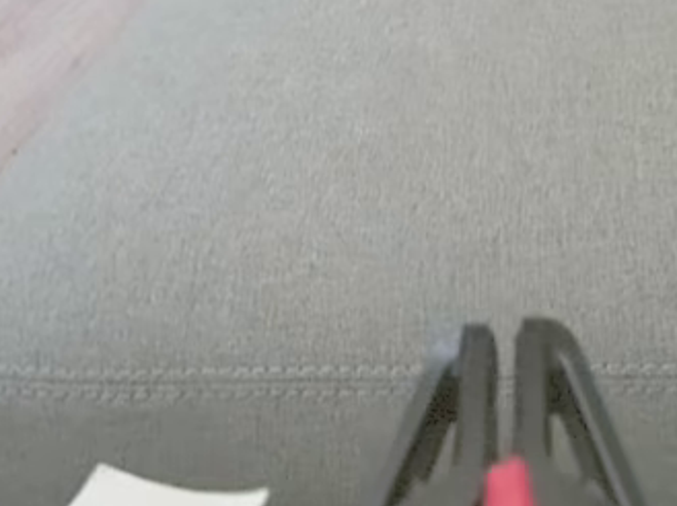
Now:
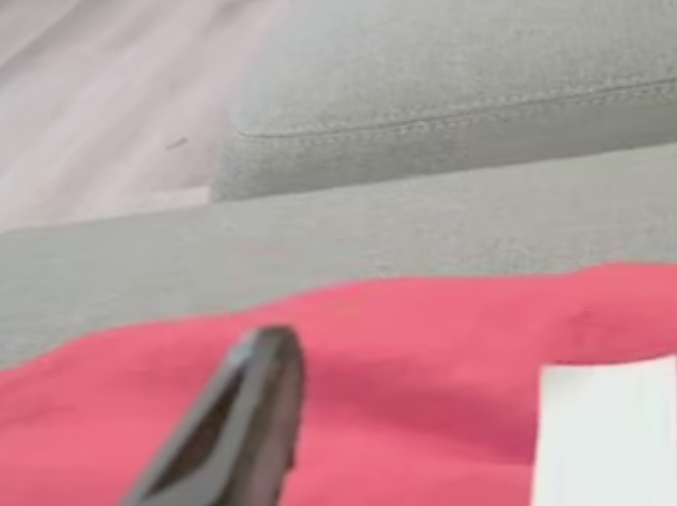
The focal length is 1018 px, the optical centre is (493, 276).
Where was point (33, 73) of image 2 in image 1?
out of view
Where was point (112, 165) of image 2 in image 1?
out of view
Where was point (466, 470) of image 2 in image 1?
out of view
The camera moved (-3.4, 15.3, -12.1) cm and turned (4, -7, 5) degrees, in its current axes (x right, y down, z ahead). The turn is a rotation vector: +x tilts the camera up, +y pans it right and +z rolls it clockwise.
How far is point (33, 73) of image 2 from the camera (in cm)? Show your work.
Same point in image 1: out of view, so can't triangulate
Depth by eye ≈ 183.3 cm
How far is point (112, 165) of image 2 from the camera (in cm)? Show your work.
Same point in image 1: out of view, so can't triangulate
Depth by eye ≈ 139.2 cm
